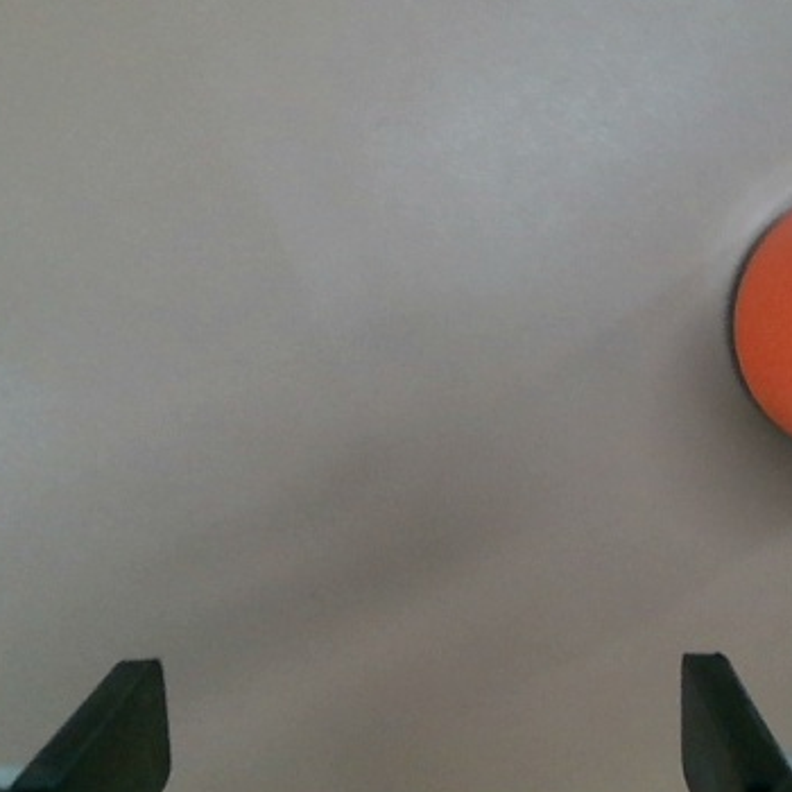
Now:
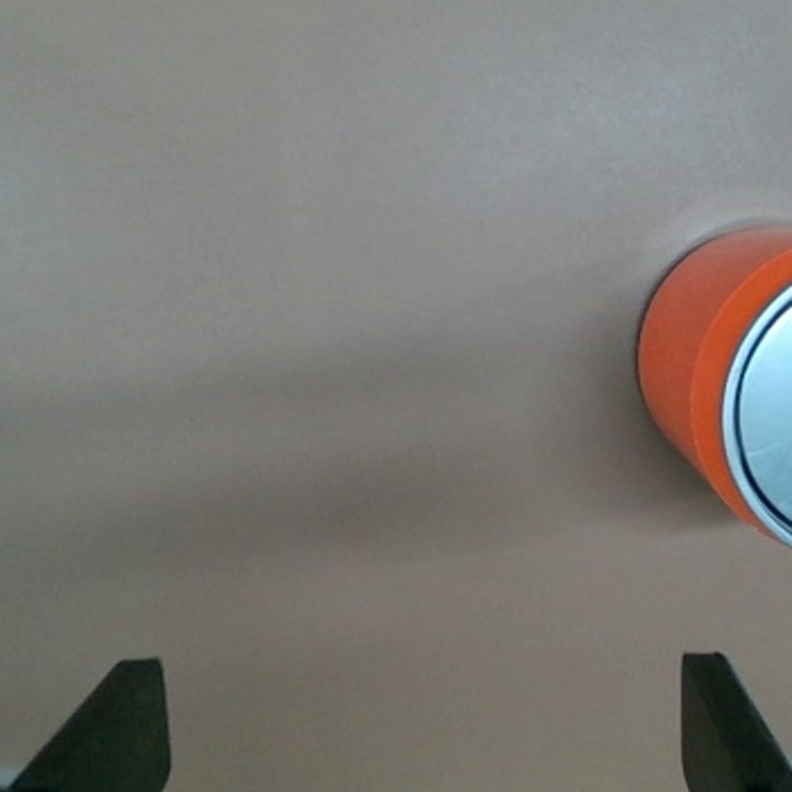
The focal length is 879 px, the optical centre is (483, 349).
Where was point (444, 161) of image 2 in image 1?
[475, 245]
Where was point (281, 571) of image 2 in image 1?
[455, 712]
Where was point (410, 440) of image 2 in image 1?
[539, 534]
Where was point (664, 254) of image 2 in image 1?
[727, 257]
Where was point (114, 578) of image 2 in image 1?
[288, 780]
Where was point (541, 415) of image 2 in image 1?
[662, 461]
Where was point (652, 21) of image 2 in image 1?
[634, 31]
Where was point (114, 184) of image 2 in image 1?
[150, 388]
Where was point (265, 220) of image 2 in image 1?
[316, 369]
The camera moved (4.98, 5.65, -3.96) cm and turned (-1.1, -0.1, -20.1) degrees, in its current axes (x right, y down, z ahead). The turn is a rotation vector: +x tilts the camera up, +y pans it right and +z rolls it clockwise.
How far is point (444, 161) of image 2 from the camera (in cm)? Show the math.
Same point in image 1: (475, 245)
Lens distortion: small
Without the rotation = (475, 245) rotated by (1.1, 0.1, 20.1) degrees = (516, 232)
Parallax in x = 516 - 444 = 72 px
Pixels from centre = 516 - 483 = 33 px
Depth = (focal length × move right - pixels from centre × move ahead) / parallax = (879 × 4.98 - 33 × (-3.96)) / 72 = (4377.42 - (-130.68)) / 72 = 4508.1 / 72 = 62.6 cm
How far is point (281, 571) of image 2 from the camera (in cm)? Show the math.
Same point in image 1: (455, 712)
Lens distortion: small
Without the rotation = (455, 712) rotated by (1.1, 0.1, 20.1) degrees = (338, 662)
Parallax in y = 662 - 571 = 91 px
Pixels from centre = 662 - 349 = 313 px
Depth = (focal length × move down - pixels from centre × move ahead) / parallax = (879 × 5.65 - 313 × (-3.96)) / 91 = (4966.35 - (-1239.48)) / 91 = 6205.83 / 91 = 68.2 cm
